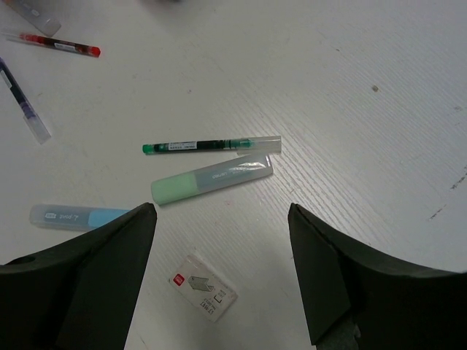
[request] From this vantage point, how far off is the white eraser?
[reply] 254 mm
[request] From this vantage point, how far off is the red pen at pixel (20,36)?
[reply] 363 mm
[request] From this vantage point, how far off is the green pen at pixel (270,144)?
[reply] 278 mm
[request] From this vantage point, how far off is the translucent light blue marker at pixel (85,219)?
[reply] 290 mm
[request] Which way should the end effector shift to line up with the white eraser, left or right?
[reply] left
